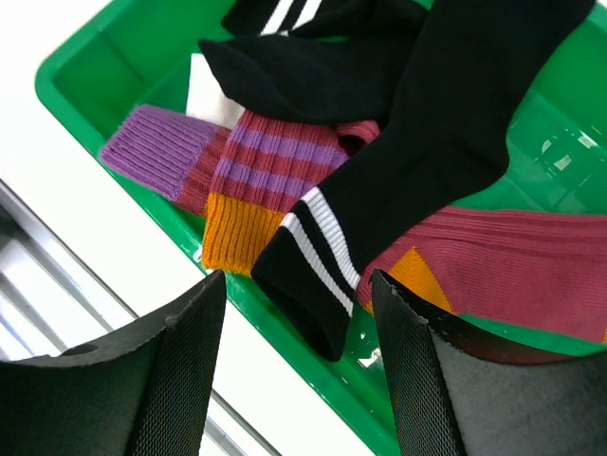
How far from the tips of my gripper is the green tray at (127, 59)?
182 mm
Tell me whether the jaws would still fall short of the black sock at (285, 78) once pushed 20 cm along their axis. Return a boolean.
False
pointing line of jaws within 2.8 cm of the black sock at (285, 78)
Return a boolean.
False
